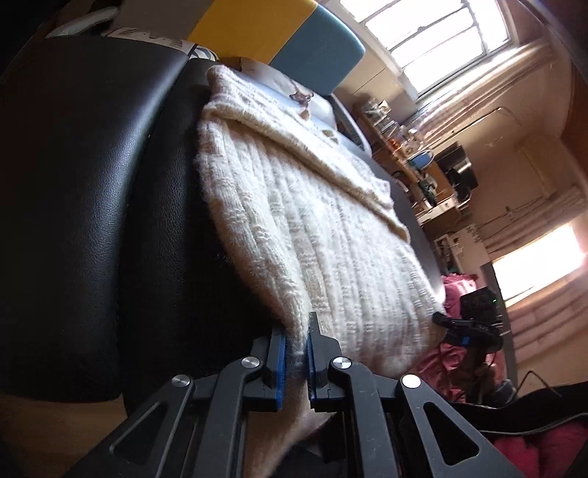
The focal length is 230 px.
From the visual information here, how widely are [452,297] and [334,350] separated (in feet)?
3.67

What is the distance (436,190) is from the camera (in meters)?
1.90

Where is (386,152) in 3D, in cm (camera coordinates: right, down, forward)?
(53.8, -60.8, 112.8)

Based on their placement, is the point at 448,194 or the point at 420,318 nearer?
the point at 420,318

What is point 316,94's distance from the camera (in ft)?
2.74

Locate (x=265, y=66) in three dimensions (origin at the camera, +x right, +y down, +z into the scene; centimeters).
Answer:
(-11.0, -76.2, 65.5)

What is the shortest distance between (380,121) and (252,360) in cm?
158.2

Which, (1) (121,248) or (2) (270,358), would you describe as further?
(1) (121,248)

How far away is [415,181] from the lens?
138.9 centimetres

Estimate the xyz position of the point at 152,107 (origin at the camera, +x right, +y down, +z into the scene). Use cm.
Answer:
(-16.7, -17.8, 18.5)

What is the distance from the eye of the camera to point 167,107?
19.9cm

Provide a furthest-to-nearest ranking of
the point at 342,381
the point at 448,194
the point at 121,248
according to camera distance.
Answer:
the point at 448,194, the point at 121,248, the point at 342,381

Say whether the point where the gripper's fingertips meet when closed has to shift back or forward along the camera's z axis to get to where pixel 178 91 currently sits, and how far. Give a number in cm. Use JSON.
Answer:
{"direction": "forward", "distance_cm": 9.3}

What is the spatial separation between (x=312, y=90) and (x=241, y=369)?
117.6 cm

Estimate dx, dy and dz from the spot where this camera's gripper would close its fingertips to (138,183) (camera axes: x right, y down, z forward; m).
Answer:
(-0.127, -0.096, 0.017)

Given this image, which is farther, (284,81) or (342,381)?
(284,81)

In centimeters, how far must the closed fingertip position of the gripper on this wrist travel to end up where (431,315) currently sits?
22.8

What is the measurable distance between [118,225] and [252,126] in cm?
16.2

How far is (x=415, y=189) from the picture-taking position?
1634mm

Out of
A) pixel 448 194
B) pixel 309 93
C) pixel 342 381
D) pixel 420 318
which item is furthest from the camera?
pixel 448 194

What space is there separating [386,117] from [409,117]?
0.48 m

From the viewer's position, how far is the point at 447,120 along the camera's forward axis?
119.3cm

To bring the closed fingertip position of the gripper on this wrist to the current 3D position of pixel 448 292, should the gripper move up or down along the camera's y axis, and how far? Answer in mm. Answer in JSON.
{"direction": "down", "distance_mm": 136}

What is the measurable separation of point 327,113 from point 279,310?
1.01m

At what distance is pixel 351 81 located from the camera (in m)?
1.10

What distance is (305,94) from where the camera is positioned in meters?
0.75

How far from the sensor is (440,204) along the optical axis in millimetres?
1925
